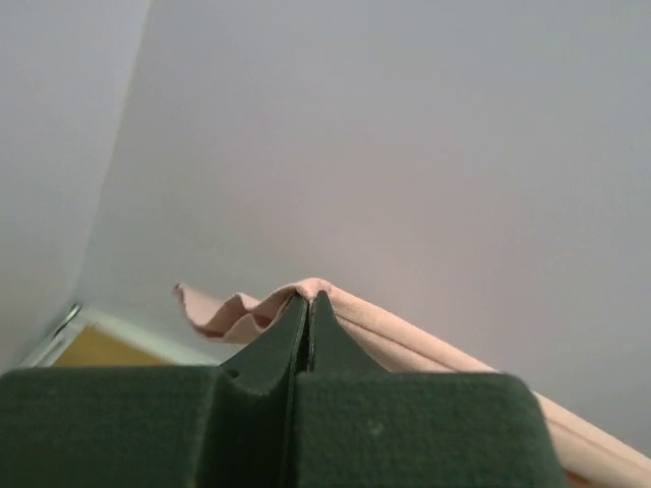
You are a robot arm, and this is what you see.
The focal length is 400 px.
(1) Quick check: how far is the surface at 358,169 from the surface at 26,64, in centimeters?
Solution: Roughly 37.2 cm.
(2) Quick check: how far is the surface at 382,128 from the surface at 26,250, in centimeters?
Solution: Roughly 47.3 cm.
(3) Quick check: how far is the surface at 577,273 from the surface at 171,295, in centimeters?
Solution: Roughly 67.2 cm.
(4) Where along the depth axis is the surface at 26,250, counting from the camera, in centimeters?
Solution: Roughly 48.7 cm.
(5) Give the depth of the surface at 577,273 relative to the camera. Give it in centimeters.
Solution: Roughly 60.4 cm.
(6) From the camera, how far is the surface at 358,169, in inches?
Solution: Roughly 21.8 in.
